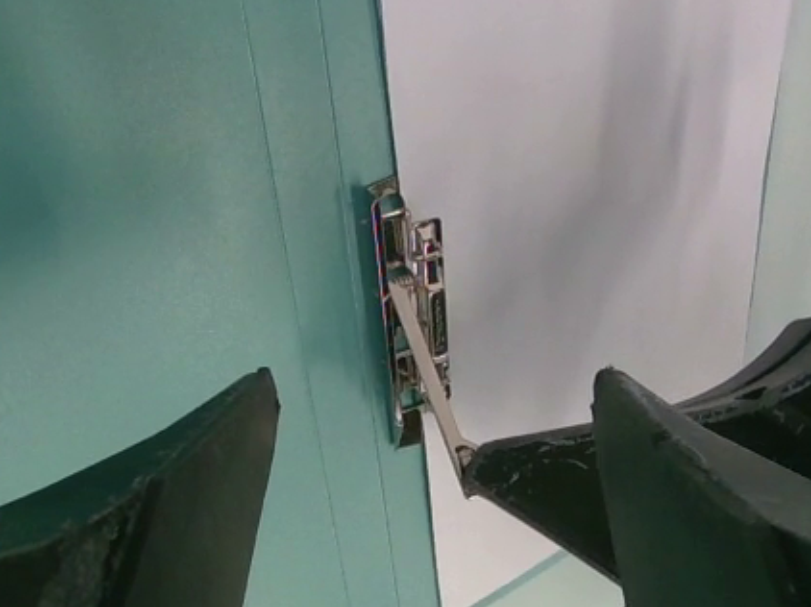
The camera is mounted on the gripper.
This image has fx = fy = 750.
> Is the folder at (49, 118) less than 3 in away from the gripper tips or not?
No.
